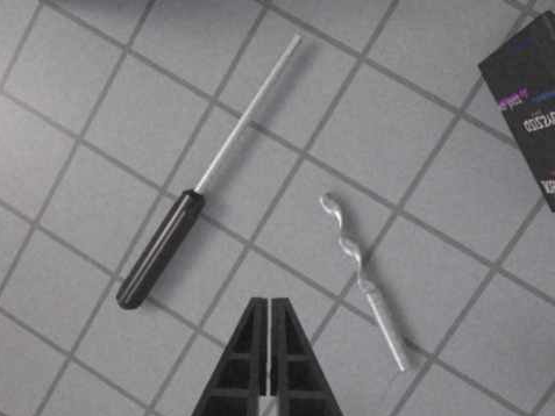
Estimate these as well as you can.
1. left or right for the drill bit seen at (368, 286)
Right.
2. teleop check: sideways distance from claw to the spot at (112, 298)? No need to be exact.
Left: 3 inches.
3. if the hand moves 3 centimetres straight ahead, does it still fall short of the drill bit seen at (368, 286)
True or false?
True.
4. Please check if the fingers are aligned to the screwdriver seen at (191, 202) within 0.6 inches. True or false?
False.
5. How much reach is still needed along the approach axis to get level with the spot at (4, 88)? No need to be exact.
5 inches.
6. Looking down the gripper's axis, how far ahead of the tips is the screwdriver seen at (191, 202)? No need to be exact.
3 inches.
